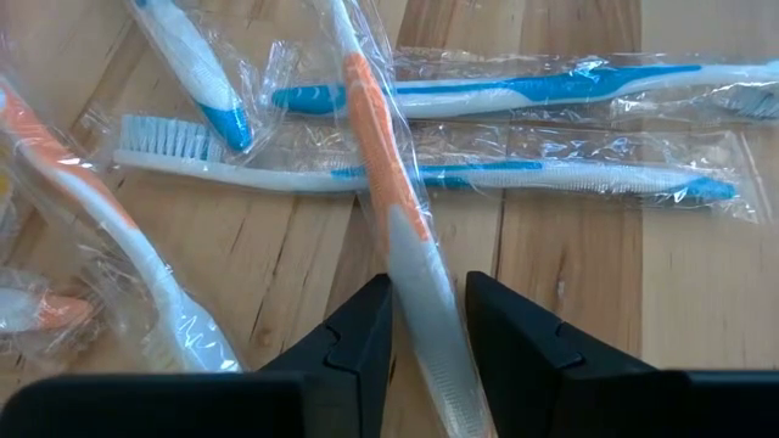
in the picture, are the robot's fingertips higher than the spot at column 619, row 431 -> yes
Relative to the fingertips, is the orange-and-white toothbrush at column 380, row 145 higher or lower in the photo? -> higher
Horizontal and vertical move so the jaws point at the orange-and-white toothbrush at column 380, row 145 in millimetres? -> 15 to the left / 37 up
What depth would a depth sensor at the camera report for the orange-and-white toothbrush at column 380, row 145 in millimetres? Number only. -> 107
